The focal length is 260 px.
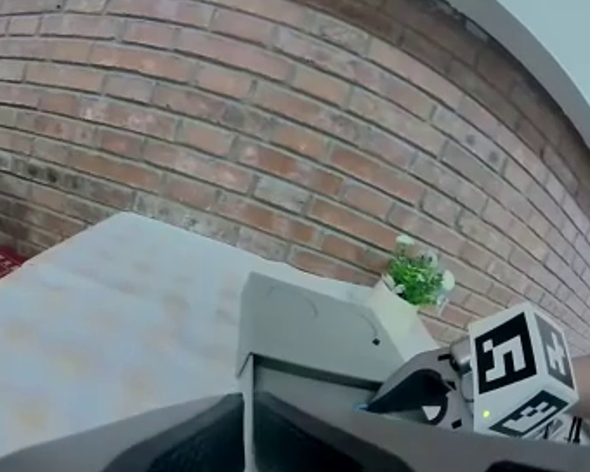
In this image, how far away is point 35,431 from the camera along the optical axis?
0.10 meters

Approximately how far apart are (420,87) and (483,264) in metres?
0.49

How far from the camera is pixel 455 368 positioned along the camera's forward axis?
0.22 m

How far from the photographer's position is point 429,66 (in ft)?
1.68

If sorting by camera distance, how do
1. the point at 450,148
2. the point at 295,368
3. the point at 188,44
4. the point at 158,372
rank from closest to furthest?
the point at 158,372 < the point at 295,368 < the point at 188,44 < the point at 450,148

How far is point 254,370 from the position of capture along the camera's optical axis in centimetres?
26.2

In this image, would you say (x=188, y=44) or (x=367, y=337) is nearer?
(x=367, y=337)

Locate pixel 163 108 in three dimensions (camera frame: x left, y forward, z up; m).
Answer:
(0.254, 0.470, 0.268)

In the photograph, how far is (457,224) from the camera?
63.5 centimetres

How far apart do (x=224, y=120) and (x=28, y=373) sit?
512 millimetres

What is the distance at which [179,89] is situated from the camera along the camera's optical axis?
46.5cm

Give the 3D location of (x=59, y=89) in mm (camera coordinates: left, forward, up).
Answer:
(499, 410, 352)

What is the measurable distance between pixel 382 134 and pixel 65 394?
651 millimetres

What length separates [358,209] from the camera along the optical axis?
1.936ft

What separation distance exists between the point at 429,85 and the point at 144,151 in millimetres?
621

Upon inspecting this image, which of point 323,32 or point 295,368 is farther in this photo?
point 323,32

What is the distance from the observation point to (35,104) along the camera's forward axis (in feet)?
1.33

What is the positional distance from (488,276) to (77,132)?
3.686 feet

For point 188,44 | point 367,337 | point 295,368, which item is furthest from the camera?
point 188,44

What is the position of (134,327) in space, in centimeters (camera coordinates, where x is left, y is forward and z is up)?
(18.1, 25.1, -10.3)

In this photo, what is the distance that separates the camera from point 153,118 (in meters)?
0.47

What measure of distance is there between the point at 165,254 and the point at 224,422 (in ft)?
1.35

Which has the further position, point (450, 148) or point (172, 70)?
point (450, 148)
